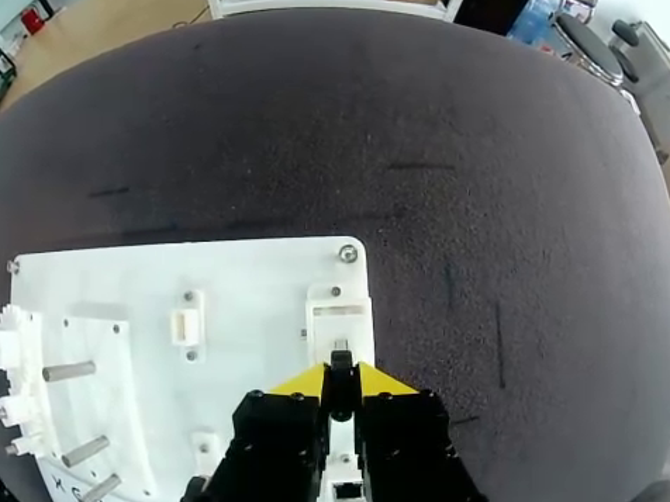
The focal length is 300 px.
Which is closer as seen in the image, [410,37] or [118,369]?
[118,369]

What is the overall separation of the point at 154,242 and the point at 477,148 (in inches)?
8.66

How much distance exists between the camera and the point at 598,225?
6.97 inches

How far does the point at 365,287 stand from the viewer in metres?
0.15

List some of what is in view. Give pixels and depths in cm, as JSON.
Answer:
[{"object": "small dark USB connector", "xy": [341, 394], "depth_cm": 9.5}, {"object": "socket strip", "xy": [341, 318], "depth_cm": 12.7}]

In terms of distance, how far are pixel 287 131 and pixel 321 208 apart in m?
0.06

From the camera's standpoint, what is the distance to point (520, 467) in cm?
13.6

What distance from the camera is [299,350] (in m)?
0.14

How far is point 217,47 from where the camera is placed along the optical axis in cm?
19.2

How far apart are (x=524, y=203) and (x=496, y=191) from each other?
25mm

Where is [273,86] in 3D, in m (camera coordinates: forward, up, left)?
(0.184, 0.115, 0.044)

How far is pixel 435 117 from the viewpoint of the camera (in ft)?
0.60

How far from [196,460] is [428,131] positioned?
252 millimetres

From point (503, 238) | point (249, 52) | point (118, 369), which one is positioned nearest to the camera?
point (118, 369)

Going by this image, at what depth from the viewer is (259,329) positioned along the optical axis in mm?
144

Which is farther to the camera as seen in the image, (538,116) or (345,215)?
(538,116)

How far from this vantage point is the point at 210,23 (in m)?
0.20

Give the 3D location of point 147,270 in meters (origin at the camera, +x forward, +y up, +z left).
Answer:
(0.147, -0.010, 0.108)
